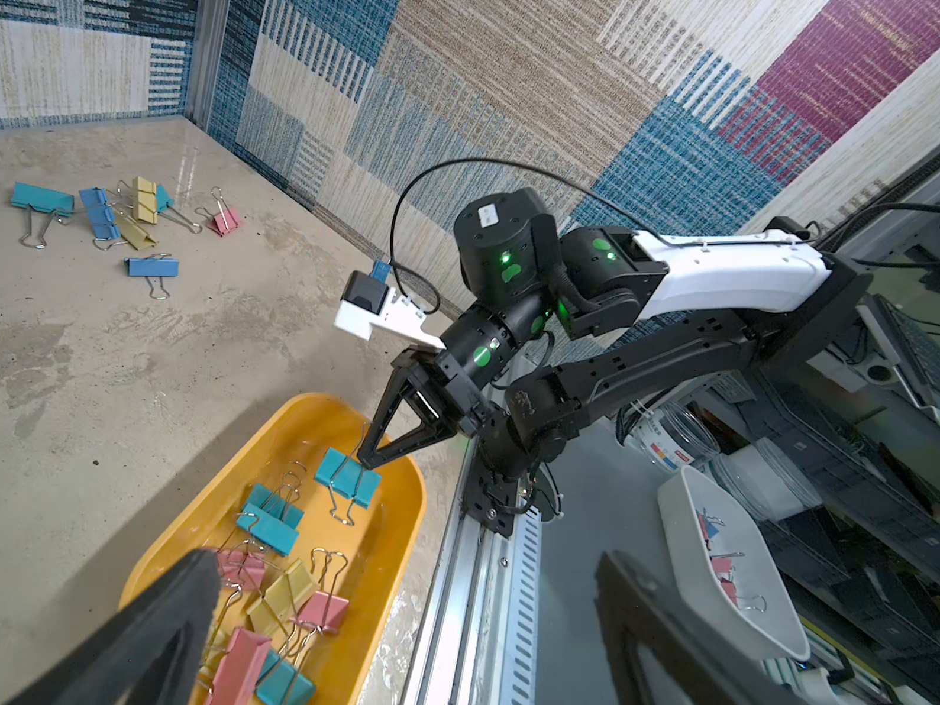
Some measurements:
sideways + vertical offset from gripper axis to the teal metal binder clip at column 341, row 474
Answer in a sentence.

It's 0.058 meters to the left and 0.153 meters down.

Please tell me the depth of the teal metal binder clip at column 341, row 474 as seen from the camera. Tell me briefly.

Somewhere near 0.332 meters.

